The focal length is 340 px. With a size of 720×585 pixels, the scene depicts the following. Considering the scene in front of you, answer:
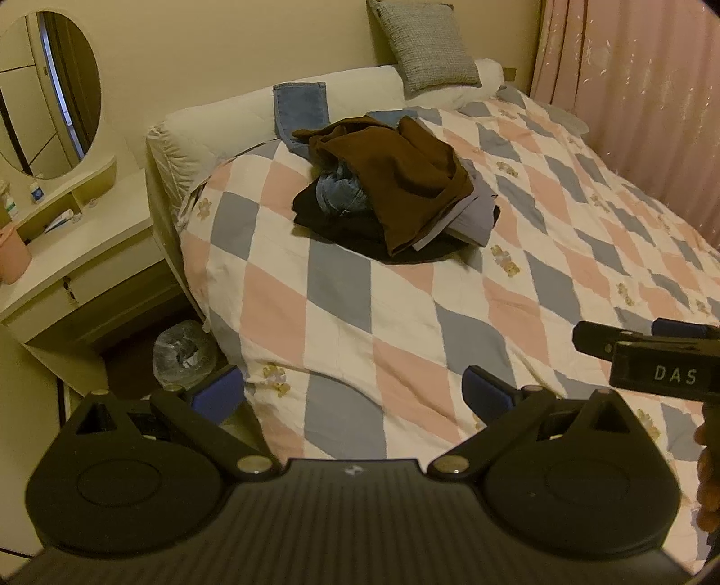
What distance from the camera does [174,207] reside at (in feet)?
3.196

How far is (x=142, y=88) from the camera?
0.725 metres

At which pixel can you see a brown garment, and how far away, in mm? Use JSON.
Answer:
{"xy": [405, 179], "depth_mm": 600}

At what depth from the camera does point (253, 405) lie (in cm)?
55.6

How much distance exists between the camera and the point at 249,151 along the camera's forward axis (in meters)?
0.818

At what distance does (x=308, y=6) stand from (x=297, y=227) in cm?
84.3

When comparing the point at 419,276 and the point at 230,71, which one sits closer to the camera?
the point at 419,276

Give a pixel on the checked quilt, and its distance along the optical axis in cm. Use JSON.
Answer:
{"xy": [405, 324], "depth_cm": 58.5}

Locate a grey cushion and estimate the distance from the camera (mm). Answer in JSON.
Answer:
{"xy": [425, 43], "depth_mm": 958}

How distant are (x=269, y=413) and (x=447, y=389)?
0.297 metres

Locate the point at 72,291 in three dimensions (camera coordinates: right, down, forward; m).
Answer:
(-0.766, 0.005, 0.670)

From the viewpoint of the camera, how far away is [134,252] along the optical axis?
2.445 feet

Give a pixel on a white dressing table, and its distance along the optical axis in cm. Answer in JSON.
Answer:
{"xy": [76, 251], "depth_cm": 65.2}

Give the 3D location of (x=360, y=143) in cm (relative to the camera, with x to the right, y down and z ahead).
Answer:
(1.2, -28.9, 62.1)

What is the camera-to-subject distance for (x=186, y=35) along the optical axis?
0.695 meters

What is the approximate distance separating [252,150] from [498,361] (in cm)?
78.0

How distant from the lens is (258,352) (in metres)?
0.567

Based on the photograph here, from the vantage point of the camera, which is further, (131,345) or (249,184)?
(131,345)

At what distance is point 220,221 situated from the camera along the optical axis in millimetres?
716

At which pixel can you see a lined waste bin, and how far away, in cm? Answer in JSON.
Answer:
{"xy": [184, 353], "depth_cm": 111.8}

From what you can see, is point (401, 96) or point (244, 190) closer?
point (244, 190)

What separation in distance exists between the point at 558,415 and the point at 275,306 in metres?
0.567
